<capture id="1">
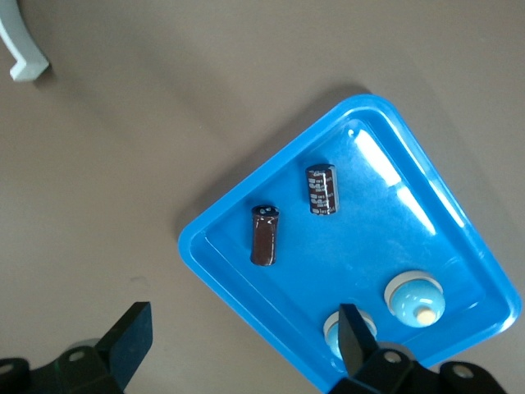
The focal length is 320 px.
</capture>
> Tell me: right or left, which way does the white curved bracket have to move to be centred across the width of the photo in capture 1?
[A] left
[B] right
[B] right
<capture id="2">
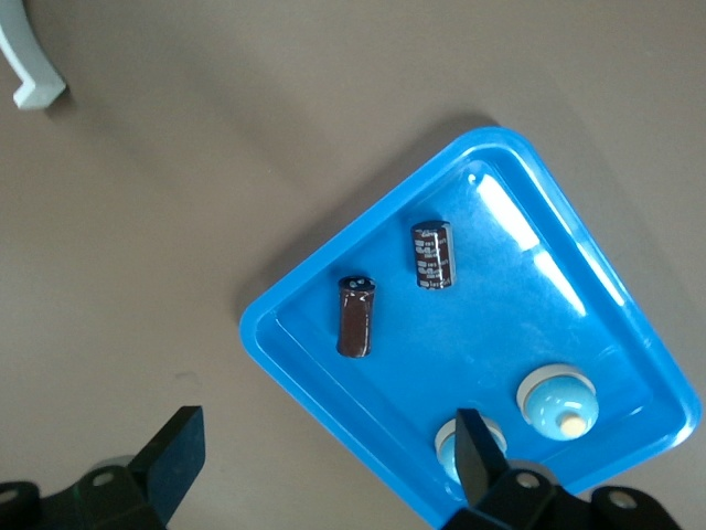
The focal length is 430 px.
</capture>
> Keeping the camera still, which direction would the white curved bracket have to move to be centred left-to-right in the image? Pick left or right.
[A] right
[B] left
[A] right
